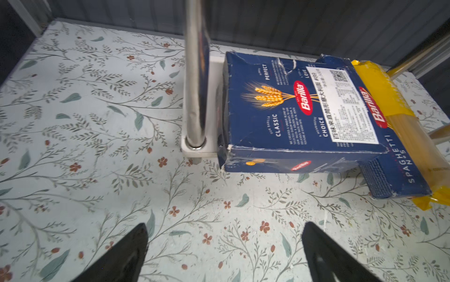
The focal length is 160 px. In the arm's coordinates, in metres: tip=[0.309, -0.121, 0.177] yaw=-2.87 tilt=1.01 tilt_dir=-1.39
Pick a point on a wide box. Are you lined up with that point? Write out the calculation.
Wide box: pixel (302, 120)
Going straight down, the gripper lands at: (206, 238)
Offset right in the image ≈ 0.098 m
Offset up in the image ≈ 0.109 m
Image right, in the arm's axes = (cos(yaw), sin(yaw)) = (cos(-2.87), sin(-2.87)) = (-0.963, -0.268)
Image up, in the arm's axes = (-sin(yaw), cos(yaw)) = (0.268, -0.963)
Move = offset right × image right + offset up × image up = 0.098 × (-0.963, -0.268) + 0.109 × (0.268, -0.963) = (-0.065, -0.131) m
Goal = tip + move = (0.309, -0.121) + (-0.065, -0.131) = (0.244, -0.252) m
Distance to move = √((-0.065)² + (-0.131)²) = 0.146 m
Lined up (within 0.02 m)? 0.146 ≥ 0.02, so no
